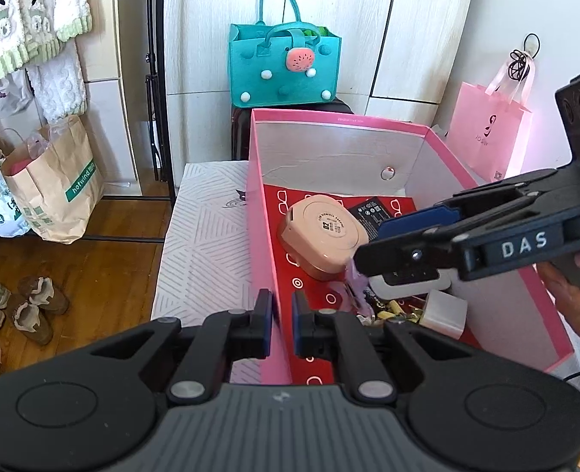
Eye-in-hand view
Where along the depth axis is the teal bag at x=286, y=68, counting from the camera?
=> Approximately 29.4 in
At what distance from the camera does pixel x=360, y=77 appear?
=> Approximately 39.8 in
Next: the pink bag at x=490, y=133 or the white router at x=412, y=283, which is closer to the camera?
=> The white router
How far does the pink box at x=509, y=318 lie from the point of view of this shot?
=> Approximately 8.6 in
